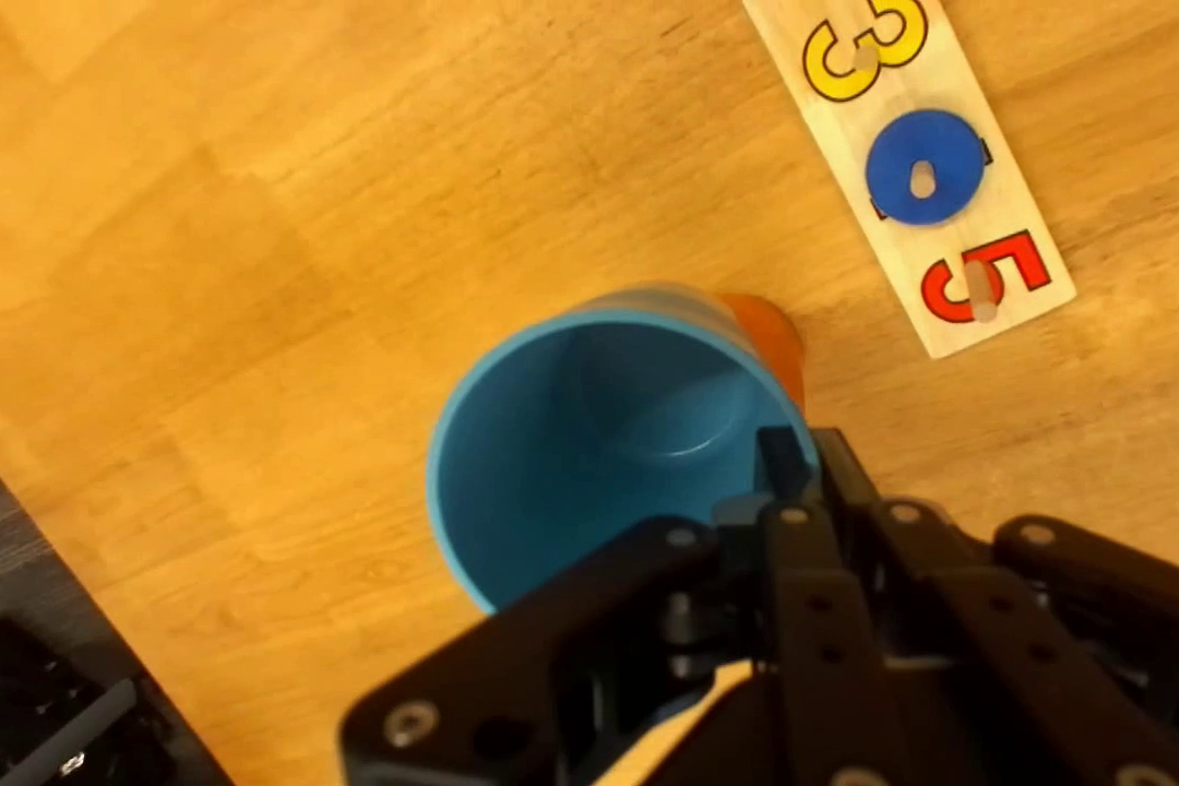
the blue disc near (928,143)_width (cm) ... 4
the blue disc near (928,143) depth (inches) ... 10
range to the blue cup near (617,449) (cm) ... 24
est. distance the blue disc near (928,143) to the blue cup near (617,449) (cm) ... 14
